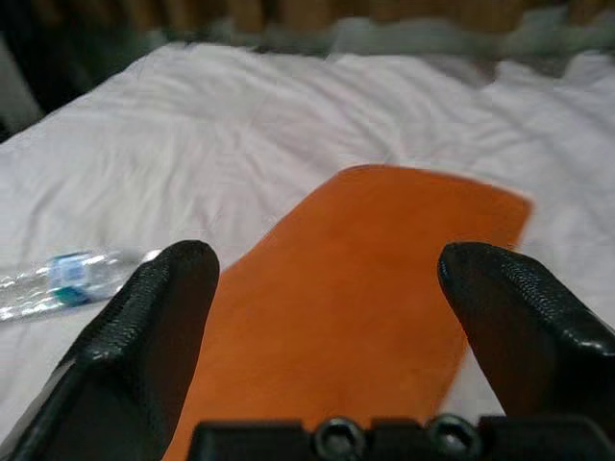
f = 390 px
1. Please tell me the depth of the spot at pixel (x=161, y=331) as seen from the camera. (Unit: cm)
6.7 cm
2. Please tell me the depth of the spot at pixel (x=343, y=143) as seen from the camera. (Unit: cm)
62.9 cm
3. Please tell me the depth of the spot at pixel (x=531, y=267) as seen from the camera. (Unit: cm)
7.7 cm
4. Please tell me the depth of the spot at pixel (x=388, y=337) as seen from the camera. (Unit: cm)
25.0 cm
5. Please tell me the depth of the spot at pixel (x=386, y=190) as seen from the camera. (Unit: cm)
38.6 cm
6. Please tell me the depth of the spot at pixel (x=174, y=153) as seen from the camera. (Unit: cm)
64.8 cm
